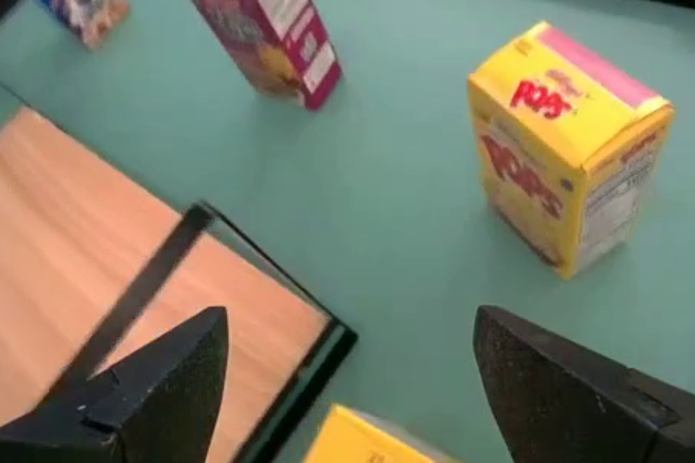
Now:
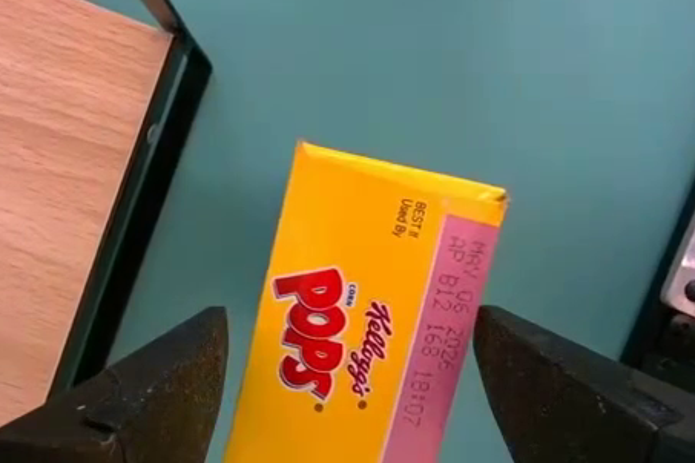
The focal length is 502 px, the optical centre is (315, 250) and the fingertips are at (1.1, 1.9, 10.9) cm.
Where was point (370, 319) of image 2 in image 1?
out of view
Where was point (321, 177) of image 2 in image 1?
[339, 427]
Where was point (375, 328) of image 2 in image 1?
out of view
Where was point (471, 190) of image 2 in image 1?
[413, 458]
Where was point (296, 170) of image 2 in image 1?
[329, 420]
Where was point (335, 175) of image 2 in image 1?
[347, 428]
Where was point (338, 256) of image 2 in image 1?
out of view
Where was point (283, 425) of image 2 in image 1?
out of view
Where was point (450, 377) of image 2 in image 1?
out of view
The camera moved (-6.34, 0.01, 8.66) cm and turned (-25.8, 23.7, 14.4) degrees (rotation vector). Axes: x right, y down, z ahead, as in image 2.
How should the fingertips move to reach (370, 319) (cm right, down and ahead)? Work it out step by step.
Same point in image 1: out of view, so can't triangulate
Depth by eye ≈ 9.4 cm
Right of the camera = (x − centre x) × depth / focal length = (370 − 315) × 9.4 / 502 = 1.0 cm
Down from the camera = (y − centre y) × depth / focal length = (319 − 250) × 9.4 / 502 = 1.3 cm
Offset = (right, down, depth) − fingertips = (1.0, 1.3, 9.4) − (1.1, 1.9, 10.9) = (-0.1, -0.6, -1.5) cm
Is that point where the fingertips would close? maybe
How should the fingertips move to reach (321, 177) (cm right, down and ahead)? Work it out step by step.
Same point in image 1: (339, 427)
Lens distortion: small
With the camera's turn undone = (339, 427) rotated by (25.8, -23.7, -14.4) degrees = (142, 212)
Shift in x = 142 − 321 = -179 px
Pixels from centre = 142 − 315 = -173 px
Depth = (focal length × move right − pixels from centre × move ahead) / shift = (502 × (-6.34) − (-173) × 8.66) / (-179) = (-3182.68 − (-1498.18)) / (-179) = -1684.5 / (-179) = 9.4 cm
Right of the camera = (x − centre x) × depth / focal length = (321 − 315) × 9.4 / 502 = 0.1 cm
Down from the camera = (y − centre y) × depth / focal length = (177 − 250) × 9.4 / 502 = -1.4 cm
Offset = (right, down, depth) − fingertips = (0.1, -1.4, 9.4) − (1.1, 1.9, 10.9) = (-1.0, -3.3, -1.5) cm
Is that point where the fingertips would close? no
